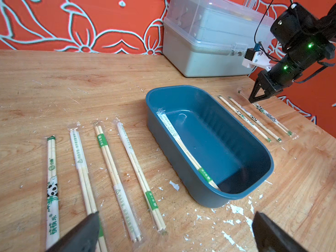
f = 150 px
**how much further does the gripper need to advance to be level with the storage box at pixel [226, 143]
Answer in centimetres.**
23.0 cm

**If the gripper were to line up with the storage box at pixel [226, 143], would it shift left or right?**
Right

